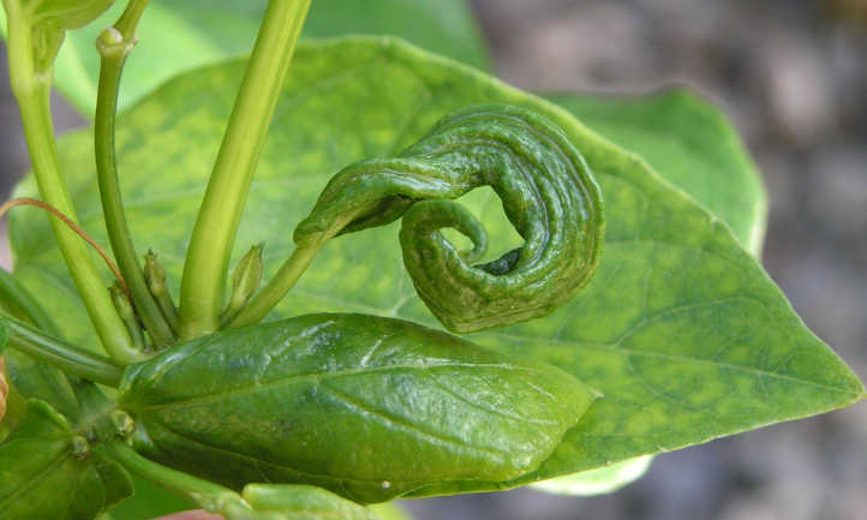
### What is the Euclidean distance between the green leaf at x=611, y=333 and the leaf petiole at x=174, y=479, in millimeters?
About 61 millimeters.

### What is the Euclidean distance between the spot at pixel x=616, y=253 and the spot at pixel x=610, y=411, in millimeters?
About 26 millimeters.

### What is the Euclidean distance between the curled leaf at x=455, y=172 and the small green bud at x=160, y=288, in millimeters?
About 37 millimeters.

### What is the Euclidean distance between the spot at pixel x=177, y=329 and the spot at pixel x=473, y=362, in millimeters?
About 33 millimeters.

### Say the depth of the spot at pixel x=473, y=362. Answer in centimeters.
About 17.5 centimeters.

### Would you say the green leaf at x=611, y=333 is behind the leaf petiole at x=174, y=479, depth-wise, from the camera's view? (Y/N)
Y.

